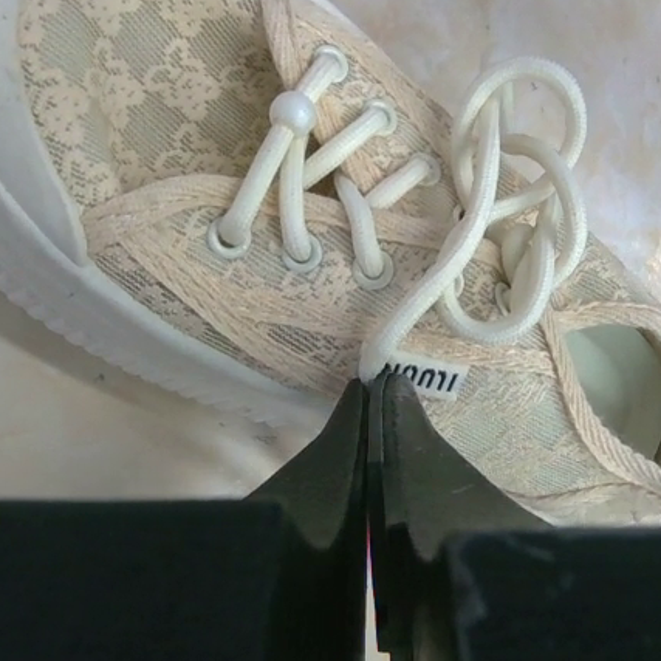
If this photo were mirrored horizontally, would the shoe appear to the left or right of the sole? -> Left.
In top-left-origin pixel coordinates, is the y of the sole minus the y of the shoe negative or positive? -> Positive.
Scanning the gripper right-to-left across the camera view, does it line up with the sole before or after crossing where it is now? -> After.
